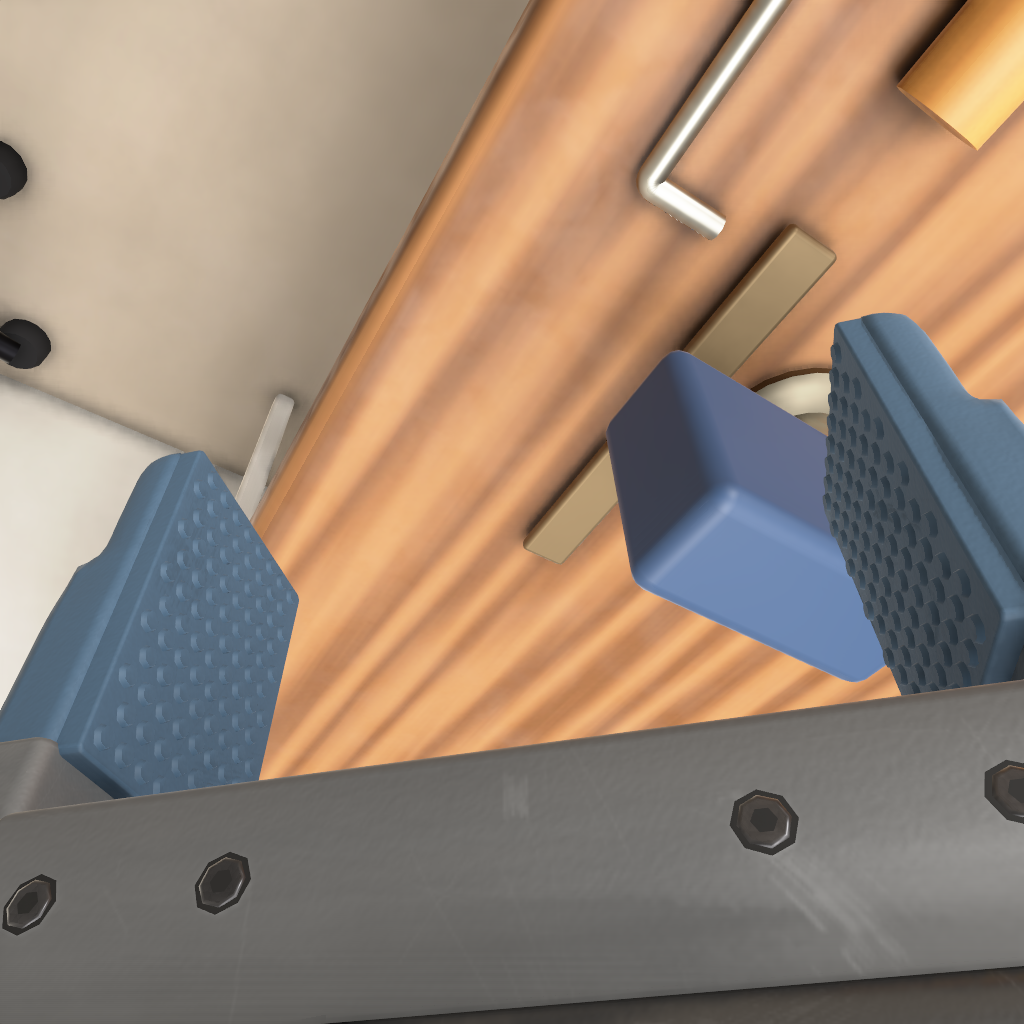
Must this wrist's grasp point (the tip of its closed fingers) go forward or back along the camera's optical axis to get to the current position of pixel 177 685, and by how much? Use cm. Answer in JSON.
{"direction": "back", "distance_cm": 2.4}

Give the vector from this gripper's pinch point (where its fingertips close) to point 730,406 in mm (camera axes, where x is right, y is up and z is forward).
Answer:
(76, 33, 158)

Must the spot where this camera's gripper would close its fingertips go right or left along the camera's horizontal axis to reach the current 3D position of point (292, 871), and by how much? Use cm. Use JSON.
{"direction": "left", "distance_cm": 2.0}

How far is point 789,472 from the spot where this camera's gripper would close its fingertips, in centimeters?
17.2

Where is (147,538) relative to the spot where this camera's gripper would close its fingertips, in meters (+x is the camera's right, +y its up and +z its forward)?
(-0.053, -0.009, -0.019)

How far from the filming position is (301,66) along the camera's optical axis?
97.9cm

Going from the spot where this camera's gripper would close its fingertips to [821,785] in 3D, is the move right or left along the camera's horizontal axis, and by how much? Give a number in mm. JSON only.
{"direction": "right", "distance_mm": 21}

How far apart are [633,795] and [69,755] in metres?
0.064

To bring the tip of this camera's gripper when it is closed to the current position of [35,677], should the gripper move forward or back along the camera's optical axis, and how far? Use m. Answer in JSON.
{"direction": "back", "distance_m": 0.035}

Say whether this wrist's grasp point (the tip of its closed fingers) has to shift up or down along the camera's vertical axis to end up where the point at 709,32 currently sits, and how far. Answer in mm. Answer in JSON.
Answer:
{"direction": "up", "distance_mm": 179}

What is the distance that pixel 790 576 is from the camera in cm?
26.0

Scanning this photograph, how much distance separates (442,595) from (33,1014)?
0.444m

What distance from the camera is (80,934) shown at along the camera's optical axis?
65 mm

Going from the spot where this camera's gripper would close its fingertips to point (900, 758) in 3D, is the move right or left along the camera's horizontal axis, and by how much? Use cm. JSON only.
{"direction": "right", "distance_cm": 2.7}

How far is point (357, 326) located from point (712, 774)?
0.375 meters

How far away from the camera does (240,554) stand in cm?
13.1

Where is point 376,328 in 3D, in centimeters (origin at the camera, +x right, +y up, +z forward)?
(-6.6, 8.9, 38.9)

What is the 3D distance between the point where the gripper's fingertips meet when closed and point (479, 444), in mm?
302

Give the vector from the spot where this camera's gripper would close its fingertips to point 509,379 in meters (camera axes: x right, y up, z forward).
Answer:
(-0.004, 0.062, 0.274)

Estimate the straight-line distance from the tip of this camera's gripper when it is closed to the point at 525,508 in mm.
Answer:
329
